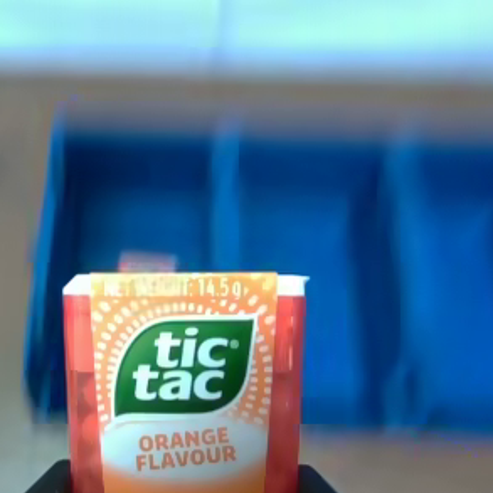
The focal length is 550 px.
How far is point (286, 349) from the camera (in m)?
0.078
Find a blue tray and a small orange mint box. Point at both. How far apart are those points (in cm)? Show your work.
Blue tray: at (463, 344), depth ≈ 34.6 cm
Small orange mint box: at (182, 339), depth ≈ 7.7 cm
Gap across the image ≈ 18.5 cm
Depth gap = 34.6 - 7.7 = 26.9 cm
Distance = sqrt(gap across the image^2 + depth gap^2) = sqrt(18.5^2 + 26.9^2) = 32.6 cm
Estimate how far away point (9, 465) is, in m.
0.319
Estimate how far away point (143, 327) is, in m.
0.077
